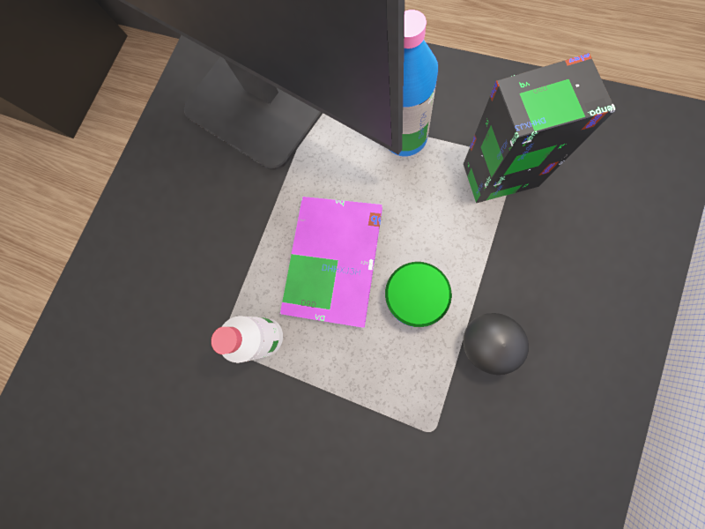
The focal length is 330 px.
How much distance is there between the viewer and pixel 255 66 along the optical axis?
1.365ft

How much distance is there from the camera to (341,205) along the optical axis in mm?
479

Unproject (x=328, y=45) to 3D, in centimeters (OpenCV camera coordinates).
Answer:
(-2.1, -19.3, 28.8)

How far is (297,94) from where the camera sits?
1.358 ft

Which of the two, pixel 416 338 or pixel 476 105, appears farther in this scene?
pixel 476 105

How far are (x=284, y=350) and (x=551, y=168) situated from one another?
42.0 cm

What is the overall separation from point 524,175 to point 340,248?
25.2cm

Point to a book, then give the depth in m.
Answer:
[332, 261], 0.465 m

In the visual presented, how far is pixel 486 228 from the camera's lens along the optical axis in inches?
17.98

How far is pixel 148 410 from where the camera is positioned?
47.8 centimetres

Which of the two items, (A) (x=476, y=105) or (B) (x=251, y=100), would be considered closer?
(A) (x=476, y=105)

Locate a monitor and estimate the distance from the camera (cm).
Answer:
(299, 60), 33.9 cm

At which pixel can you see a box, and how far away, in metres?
(535, 126), 0.301 metres

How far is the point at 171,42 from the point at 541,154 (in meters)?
1.769

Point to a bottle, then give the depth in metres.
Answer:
[248,339], 0.380 metres

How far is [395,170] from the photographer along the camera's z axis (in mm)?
491

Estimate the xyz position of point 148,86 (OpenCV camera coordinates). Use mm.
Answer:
(-909, -791, 1459)

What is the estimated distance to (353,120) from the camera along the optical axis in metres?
0.383

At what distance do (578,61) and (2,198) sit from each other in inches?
83.31

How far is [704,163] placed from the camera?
434 mm

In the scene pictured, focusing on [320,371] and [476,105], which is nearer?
[320,371]
